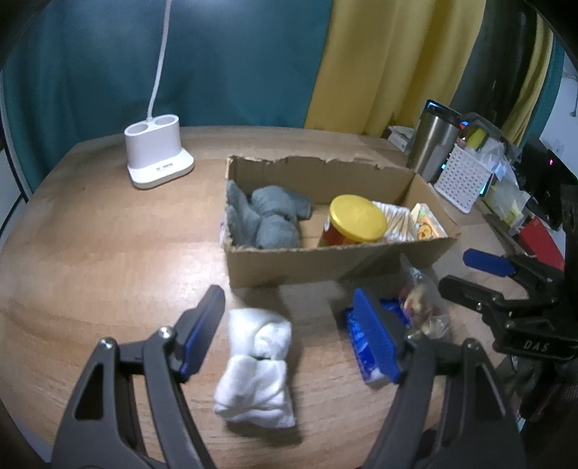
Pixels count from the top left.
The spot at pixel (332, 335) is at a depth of 18 cm.
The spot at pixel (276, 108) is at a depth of 45 cm.
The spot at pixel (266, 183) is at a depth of 25 cm.
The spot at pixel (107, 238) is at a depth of 20 cm.
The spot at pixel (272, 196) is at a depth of 22 cm.
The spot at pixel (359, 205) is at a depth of 20 cm.
